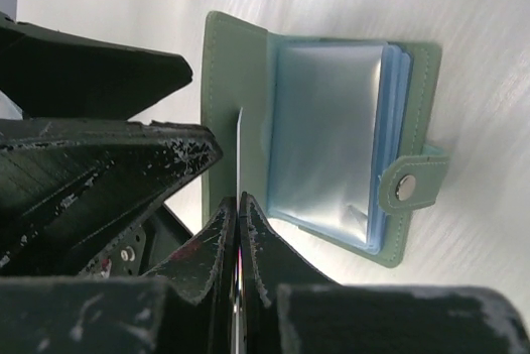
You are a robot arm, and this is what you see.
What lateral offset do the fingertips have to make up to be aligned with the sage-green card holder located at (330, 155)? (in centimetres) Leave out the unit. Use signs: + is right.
+3.9
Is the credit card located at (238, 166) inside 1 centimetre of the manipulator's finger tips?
no
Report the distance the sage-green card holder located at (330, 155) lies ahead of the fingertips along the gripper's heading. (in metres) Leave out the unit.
0.029
